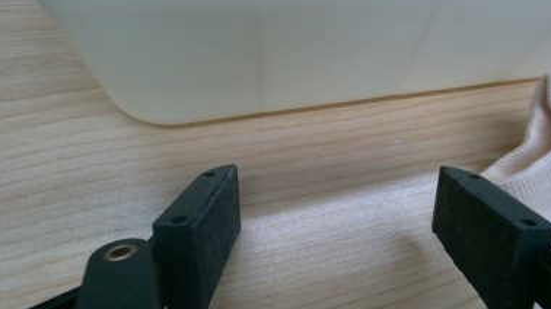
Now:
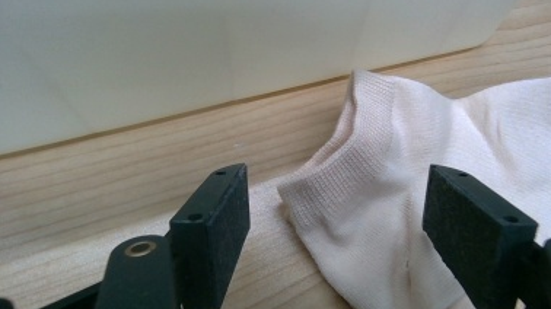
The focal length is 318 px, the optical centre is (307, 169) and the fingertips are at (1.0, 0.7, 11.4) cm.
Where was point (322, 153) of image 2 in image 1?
[512, 160]
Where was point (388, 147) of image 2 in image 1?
out of view
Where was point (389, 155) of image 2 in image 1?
out of view
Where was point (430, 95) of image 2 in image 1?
out of view
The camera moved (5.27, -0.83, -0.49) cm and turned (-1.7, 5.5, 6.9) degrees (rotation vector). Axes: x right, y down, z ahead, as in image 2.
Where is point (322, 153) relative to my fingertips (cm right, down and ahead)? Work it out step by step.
Same point in image 1: (512, 160)
Lens distortion: small
Without the rotation = (512, 160) rotated by (1.7, -5.5, -6.9) degrees = (469, 130)
Shift in x = 469 - 322 = 147 px
Pixels from centre = 469 - 307 = 162 px
Depth = (focal length · move right - pixels from centre · move ahead) / shift = (318 · 5.27 - 162 · (-0.49)) / 147 = (1675.86 - (-79.38)) / 147 = 1755.24 / 147 = 11.9 cm
Right of the camera = (x - centre x) · depth / focal length = (322 - 307) · 11.9 / 318 = 0.6 cm
Down from the camera = (y - centre y) · depth / focal length = (153 - 169) · 11.9 / 318 = -0.6 cm
From the fingertips = (right, down, depth) - fingertips = (0.6, -0.6, 11.9) - (1.0, 0.7, 11.4) = (-0.4, -1.3, 0.5) cm
Between the fingers? maybe
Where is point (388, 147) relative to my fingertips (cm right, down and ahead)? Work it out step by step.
Same point in image 1: out of view, so can't triangulate
Depth by eye ≈ 11.9 cm
Right of the camera = (x - centre x) · depth / focal length = (388 - 307) · 11.9 / 318 = 3.0 cm
Down from the camera = (y - centre y) · depth / focal length = (147 - 169) · 11.9 / 318 = -0.8 cm
From the fingertips = (right, down, depth) - fingertips = (3.0, -0.8, 11.9) - (1.0, 0.7, 11.4) = (2.0, -1.5, 0.5) cm
Between the fingers? maybe
